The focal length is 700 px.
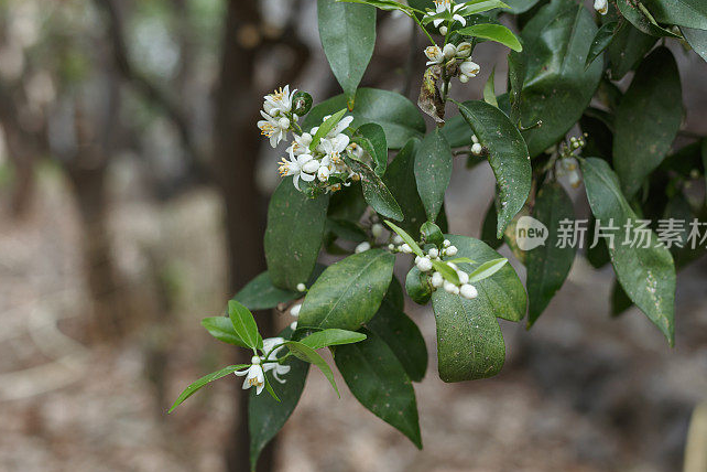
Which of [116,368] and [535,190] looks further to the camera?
[116,368]

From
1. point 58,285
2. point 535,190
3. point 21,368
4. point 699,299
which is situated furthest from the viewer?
point 58,285

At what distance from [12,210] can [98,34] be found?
9.68ft

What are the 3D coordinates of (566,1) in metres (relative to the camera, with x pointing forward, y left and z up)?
(0.46, -0.14, 0.15)

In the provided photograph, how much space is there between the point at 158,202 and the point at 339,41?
3.76 meters

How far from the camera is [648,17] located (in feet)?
1.29

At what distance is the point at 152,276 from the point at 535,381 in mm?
1431

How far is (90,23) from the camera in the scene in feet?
10.2

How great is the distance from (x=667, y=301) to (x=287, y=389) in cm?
24

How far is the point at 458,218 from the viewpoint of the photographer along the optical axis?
2950mm

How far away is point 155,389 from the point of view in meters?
2.09

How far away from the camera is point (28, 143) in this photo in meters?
2.45

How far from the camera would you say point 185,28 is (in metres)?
3.91

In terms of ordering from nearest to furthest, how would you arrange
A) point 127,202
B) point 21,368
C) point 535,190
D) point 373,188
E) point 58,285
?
point 373,188 < point 535,190 < point 21,368 < point 58,285 < point 127,202

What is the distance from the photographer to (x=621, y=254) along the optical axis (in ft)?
1.48

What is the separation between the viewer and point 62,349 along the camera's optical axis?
108 inches

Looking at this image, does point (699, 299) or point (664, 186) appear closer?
point (664, 186)

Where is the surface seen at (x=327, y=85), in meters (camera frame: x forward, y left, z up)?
(1.28, 0.05, 0.27)

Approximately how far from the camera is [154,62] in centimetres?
575

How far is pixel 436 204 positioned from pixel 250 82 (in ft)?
2.89

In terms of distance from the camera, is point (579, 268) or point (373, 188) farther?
point (579, 268)

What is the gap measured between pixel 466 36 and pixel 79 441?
203 centimetres

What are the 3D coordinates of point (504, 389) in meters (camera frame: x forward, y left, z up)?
(2.46, -0.52, -0.53)
